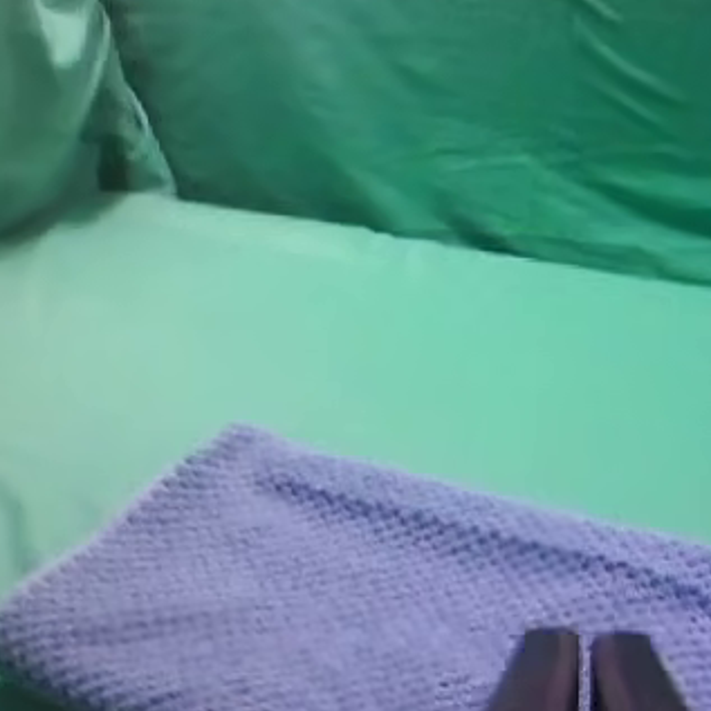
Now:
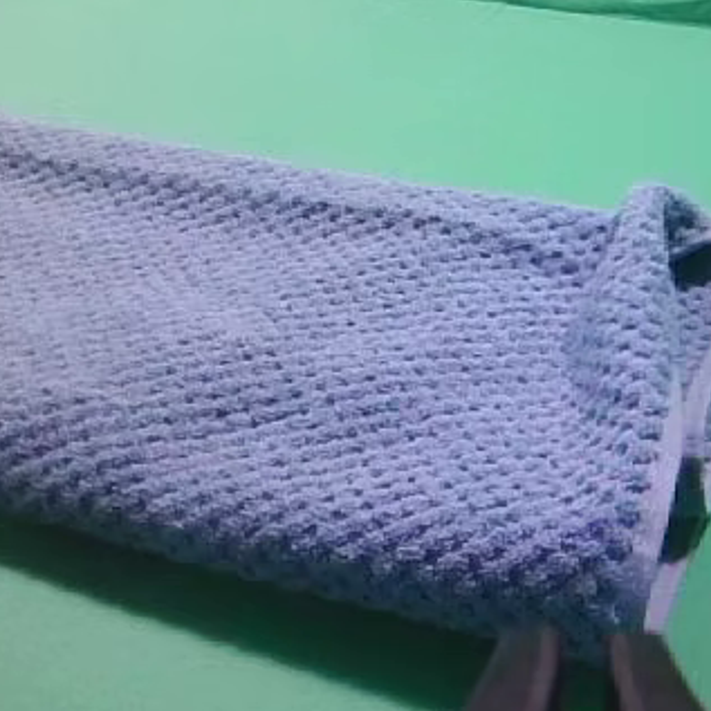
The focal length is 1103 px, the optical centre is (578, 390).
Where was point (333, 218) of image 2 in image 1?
[542, 557]
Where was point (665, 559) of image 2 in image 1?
out of view
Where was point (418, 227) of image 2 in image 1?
[608, 570]
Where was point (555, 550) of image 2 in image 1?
out of view
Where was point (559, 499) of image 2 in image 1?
out of view
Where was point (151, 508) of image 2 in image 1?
out of view
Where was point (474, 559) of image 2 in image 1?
out of view
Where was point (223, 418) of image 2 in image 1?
out of view
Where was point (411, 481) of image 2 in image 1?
out of view
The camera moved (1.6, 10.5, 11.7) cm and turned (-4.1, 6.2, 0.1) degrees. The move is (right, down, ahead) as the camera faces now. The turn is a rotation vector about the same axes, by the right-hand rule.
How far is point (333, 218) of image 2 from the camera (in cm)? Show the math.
Match in image 1: (542, 557)
Lens distortion: small
With the camera's turn undone = (542, 557) rotated by (4.1, -6.2, -0.1) degrees = (423, 478)
Shift in y = 478 - 218 = 260 px
Pixels from centre = 478 - 390 = 88 px
Depth = (focal length * move down - pixels from centre * move ahead) / shift = (1103 * 10.5 - 88 * 11.7) / 260 = (11581.5 - 1029.6) / 260 = 10551.9 / 260 = 40.6 cm
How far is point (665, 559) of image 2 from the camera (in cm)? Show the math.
Match in image 1: out of view, so can't triangulate
Estimated depth ~ 30.7 cm
